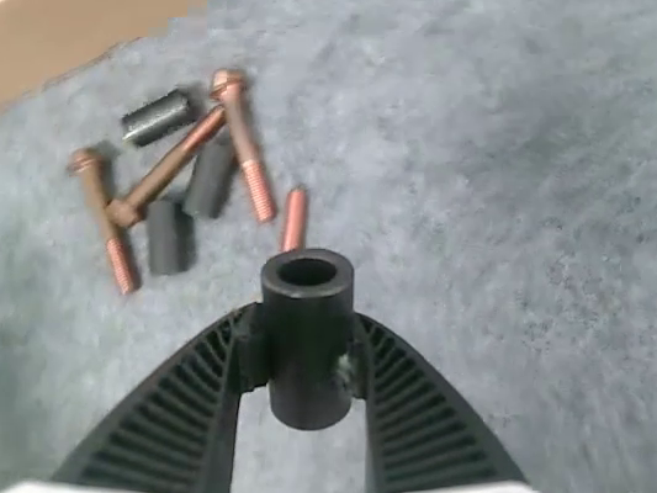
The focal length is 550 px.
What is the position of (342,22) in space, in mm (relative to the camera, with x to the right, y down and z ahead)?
(7, -112, 276)

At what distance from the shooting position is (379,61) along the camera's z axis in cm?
27.1

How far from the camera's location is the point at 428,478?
82 mm

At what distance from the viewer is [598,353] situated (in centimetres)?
24.5

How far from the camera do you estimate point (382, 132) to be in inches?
10.57

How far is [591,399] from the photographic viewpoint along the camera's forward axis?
0.24 m

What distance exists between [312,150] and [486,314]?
114 millimetres

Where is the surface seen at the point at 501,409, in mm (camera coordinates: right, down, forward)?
(77, 73, 250)

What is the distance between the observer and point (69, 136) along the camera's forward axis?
298 mm

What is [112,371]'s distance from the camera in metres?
0.28

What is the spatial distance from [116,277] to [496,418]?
19.6 centimetres

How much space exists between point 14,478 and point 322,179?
8.60 inches

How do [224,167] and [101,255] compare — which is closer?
[224,167]

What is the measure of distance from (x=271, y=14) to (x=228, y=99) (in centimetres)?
5.2

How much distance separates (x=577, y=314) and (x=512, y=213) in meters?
0.05

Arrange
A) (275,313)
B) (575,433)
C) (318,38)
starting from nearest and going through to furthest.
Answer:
(275,313) < (575,433) < (318,38)

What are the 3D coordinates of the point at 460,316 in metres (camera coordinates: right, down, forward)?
(0.061, 0.032, 0.256)

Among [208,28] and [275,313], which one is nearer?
[275,313]

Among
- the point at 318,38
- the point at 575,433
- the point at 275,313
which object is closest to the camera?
the point at 275,313

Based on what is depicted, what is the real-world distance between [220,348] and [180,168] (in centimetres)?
18.3

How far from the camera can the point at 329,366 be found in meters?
0.12

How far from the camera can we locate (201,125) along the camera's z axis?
0.904ft

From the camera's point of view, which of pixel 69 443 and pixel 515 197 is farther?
pixel 69 443
